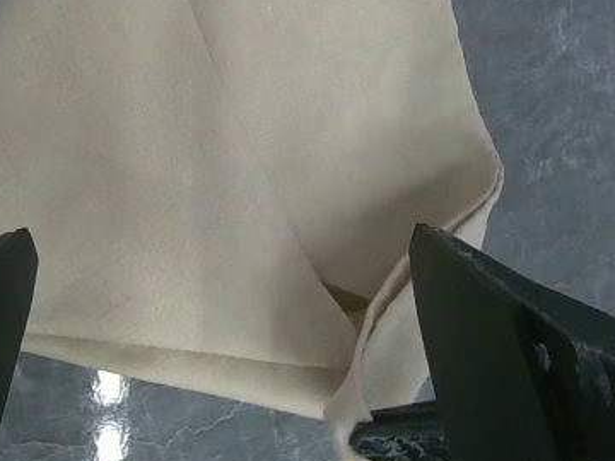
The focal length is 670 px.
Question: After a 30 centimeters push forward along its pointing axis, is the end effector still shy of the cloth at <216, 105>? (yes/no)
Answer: no

